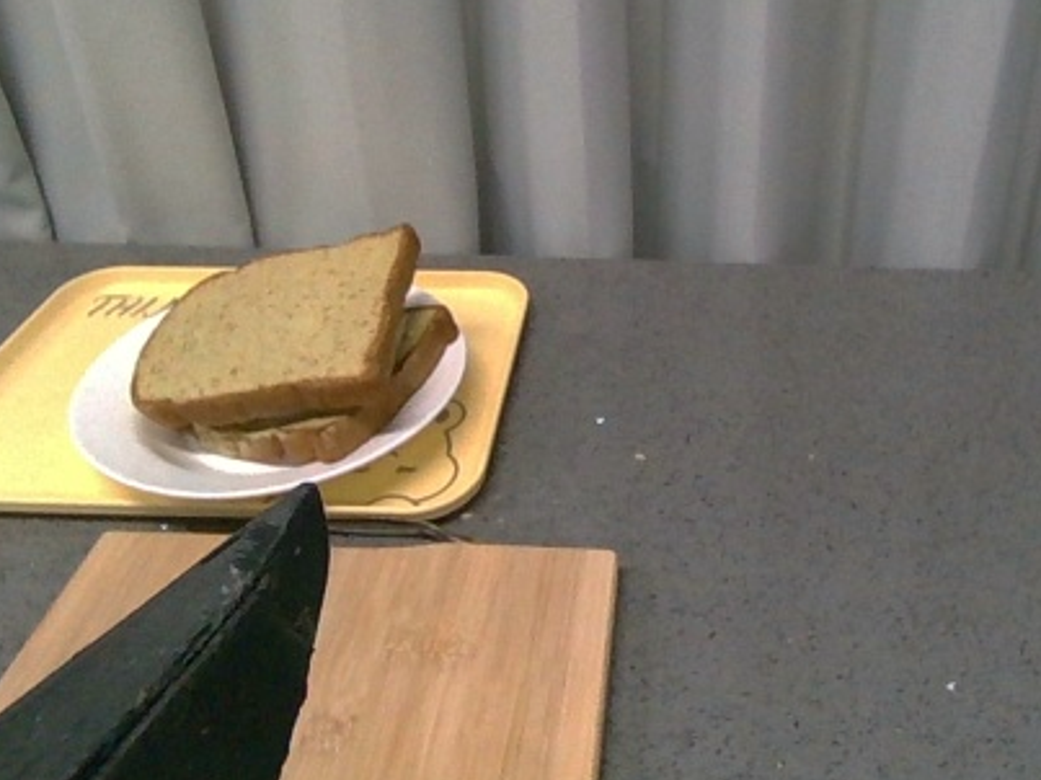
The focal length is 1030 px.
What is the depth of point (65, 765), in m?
0.064
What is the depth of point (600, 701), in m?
0.386
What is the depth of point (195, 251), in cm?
73.9
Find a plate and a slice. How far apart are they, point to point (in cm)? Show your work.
Plate: pixel (130, 448), depth ≈ 51.3 cm
Slice: pixel (290, 334), depth ≈ 50.9 cm
Difference in the image plane ≈ 10.1 cm
Depth difference = 51.3 − 50.9 = 0.4 cm
Distance = √(difference in the image plane² + depth difference²) = √(10.1² + 0.4²) = 10.1 cm
